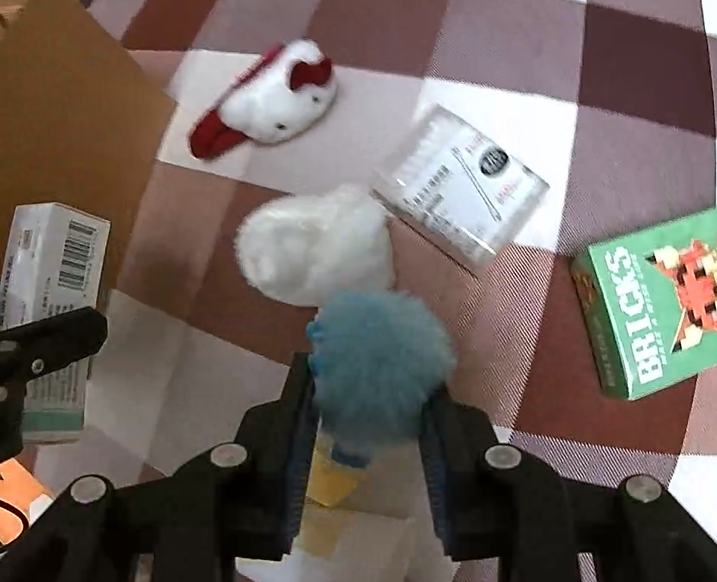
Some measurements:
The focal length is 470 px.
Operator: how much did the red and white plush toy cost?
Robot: Can't tell from the photo.
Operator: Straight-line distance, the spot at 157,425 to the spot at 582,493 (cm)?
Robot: They're about 23.7 cm apart.
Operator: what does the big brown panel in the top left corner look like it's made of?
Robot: It looks like cardboard.
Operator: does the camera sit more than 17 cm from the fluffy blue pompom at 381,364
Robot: No
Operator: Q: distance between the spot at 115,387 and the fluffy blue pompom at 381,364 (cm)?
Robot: The distance is about 22.9 cm.
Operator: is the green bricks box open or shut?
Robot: The green box looks shut.
